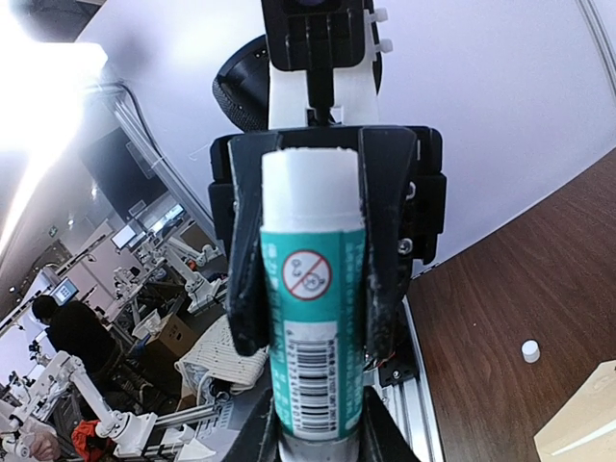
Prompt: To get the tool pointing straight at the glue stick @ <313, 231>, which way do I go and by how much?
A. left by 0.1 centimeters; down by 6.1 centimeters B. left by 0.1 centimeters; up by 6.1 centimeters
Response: B.

